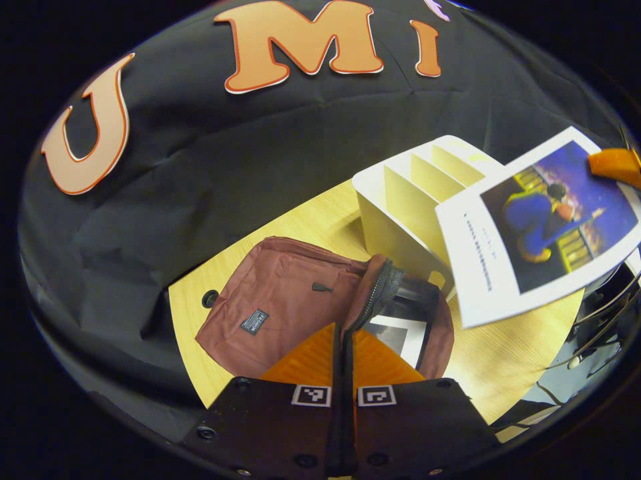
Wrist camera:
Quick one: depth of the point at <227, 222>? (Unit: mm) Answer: about 497 mm
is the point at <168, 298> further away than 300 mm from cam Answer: yes
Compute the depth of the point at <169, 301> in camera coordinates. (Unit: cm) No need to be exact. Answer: about 48 cm
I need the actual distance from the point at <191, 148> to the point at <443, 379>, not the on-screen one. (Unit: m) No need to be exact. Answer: about 0.46 m
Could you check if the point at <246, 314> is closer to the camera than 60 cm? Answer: yes
